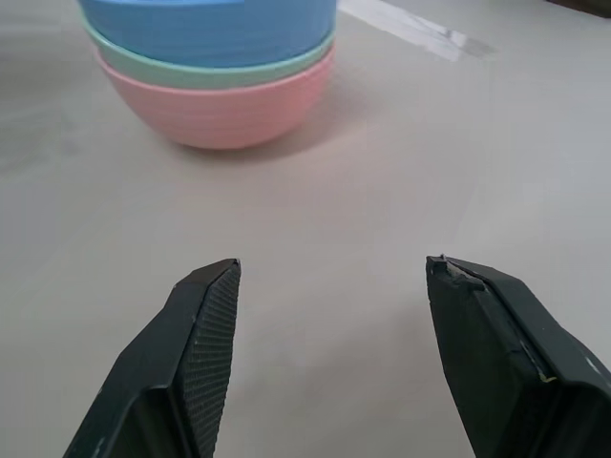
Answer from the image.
line length the green bowl at (205, 75) to the point at (331, 139): 9.9 cm
camera-to-pink bowl at (230, 111) distance: 19.3 cm
distance from camera to the point at (216, 46): 16.7 cm
deeper of the point at (320, 43) and the point at (536, 381): the point at (320, 43)
closer one (the green bowl at (205, 75), the point at (331, 139)): the green bowl at (205, 75)
nearest pick (the point at (237, 83), the point at (210, 431)): the point at (210, 431)
3D distance between the point at (216, 46) and the pink bowl at (230, 111): 3.3 cm
